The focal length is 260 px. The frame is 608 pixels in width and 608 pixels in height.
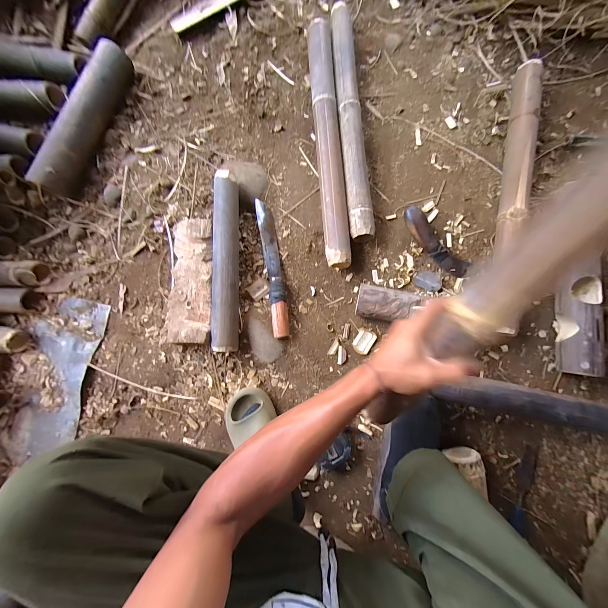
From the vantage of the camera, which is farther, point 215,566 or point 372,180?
point 372,180

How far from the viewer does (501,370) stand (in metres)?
0.584

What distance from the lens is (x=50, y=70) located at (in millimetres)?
706

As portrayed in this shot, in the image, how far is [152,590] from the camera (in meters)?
0.196

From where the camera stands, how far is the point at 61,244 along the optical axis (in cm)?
67.2

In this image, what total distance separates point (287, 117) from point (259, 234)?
1.139ft

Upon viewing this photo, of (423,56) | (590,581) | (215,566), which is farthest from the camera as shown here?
(423,56)

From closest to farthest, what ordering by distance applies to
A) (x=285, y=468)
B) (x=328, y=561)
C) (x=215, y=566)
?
(x=215, y=566), (x=285, y=468), (x=328, y=561)

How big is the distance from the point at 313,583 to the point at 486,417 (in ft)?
1.511

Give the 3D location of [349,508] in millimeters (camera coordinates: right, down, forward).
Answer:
(98, 435, 561)

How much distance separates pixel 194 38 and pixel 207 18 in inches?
2.56

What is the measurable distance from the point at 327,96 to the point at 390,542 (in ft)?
3.333

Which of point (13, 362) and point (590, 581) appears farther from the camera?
point (13, 362)

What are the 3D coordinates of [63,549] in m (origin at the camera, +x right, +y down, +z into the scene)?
(-0.202, 0.206, 0.221)

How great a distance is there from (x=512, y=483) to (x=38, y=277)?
3.804 ft

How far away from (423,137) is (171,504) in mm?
870

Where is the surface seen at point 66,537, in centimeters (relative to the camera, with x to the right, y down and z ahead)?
(-20.1, 19.7, 22.2)

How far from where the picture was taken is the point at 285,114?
0.716 metres

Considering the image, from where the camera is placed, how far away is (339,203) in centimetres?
59.9

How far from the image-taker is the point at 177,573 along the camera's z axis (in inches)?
7.98

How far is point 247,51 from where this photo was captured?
744mm

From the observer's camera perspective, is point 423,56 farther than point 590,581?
Yes

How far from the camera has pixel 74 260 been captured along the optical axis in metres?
0.670
